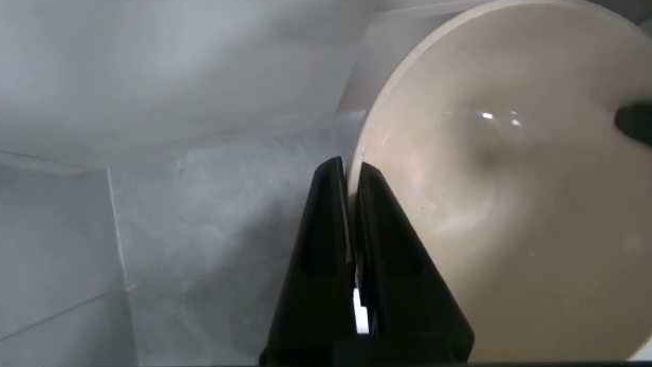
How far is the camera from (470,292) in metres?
0.16

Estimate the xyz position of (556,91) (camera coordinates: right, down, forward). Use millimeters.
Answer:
(97, -39, 145)

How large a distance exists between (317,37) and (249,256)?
0.49 m

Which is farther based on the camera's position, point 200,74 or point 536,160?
point 200,74

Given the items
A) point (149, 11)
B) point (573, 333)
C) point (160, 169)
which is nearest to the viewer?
point (573, 333)

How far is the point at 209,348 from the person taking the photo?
0.66 metres

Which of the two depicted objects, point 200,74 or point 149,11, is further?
point 200,74

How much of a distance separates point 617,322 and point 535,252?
0.04m

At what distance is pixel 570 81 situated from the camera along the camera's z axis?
0.14 meters

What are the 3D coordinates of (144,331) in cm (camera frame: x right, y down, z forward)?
(-35.0, 28.5, 64.9)

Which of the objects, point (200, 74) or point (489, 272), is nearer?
point (489, 272)

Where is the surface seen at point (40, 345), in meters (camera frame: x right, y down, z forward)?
(-0.366, 0.207, 0.429)

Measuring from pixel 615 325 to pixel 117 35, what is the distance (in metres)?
0.31

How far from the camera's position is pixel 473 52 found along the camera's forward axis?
135 mm

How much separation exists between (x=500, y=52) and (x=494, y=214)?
7.4 cm

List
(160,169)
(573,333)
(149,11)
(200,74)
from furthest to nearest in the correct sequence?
(160,169) > (200,74) > (149,11) > (573,333)

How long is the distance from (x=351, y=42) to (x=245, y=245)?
1.569 ft

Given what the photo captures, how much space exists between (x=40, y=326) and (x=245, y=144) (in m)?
0.42

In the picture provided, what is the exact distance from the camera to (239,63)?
1.006ft

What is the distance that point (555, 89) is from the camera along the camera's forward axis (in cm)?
14.4

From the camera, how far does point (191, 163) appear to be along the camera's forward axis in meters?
0.68

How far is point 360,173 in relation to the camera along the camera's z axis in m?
0.11

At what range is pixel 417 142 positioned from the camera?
0.15 m
